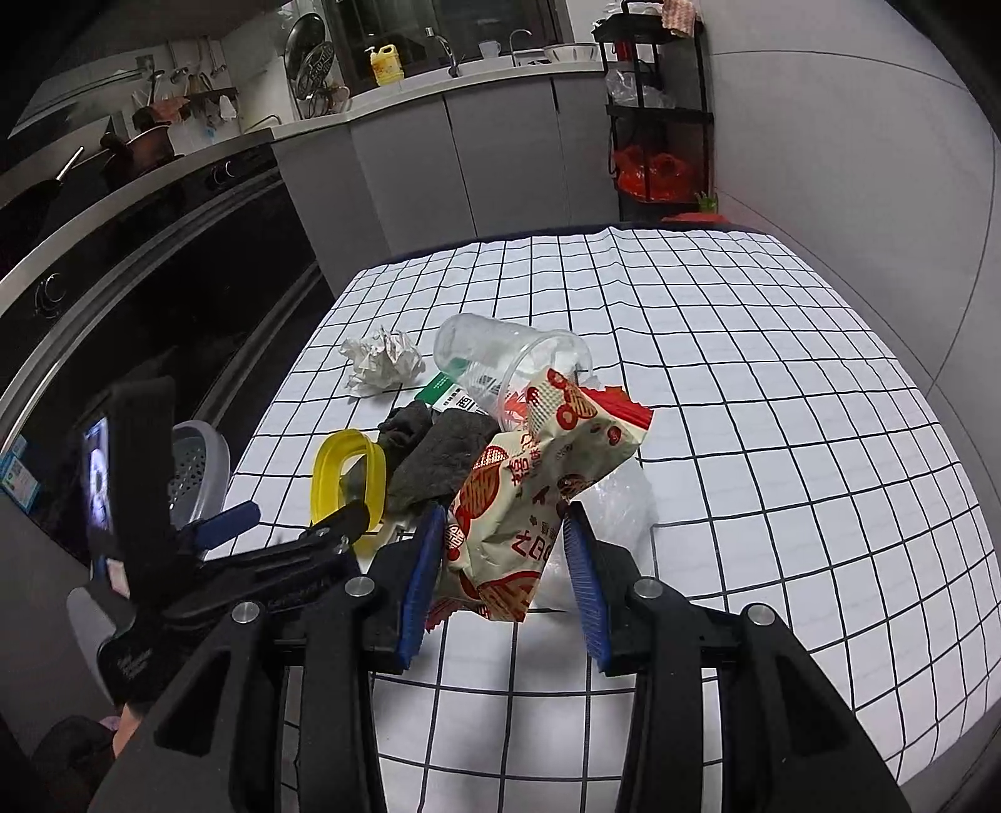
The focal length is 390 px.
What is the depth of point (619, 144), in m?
0.987
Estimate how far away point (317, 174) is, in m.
0.840
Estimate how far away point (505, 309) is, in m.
0.399
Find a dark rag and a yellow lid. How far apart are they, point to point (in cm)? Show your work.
Dark rag: pixel (436, 469), depth ≈ 23.3 cm
Yellow lid: pixel (342, 444), depth ≈ 25.6 cm
Offset across the image ≈ 7.4 cm
Depth offset = 25.6 - 23.3 = 2.3 cm
Total distance = √(offset across the image² + depth offset²) = √(7.4² + 2.3²) = 7.7 cm
